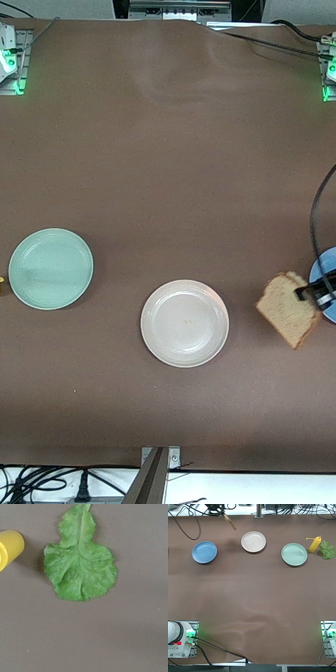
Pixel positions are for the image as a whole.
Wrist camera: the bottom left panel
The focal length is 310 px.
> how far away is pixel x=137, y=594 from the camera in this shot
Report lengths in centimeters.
54.1 centimeters.
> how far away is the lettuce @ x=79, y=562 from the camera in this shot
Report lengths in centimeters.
51.8 centimeters.
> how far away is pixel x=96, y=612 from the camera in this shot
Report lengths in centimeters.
54.9 centimeters.
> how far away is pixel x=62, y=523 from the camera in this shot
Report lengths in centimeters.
50.3 centimeters.
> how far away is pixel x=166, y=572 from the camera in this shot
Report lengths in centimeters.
53.0 centimeters.
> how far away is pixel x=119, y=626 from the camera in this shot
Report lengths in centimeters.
55.5 centimeters.
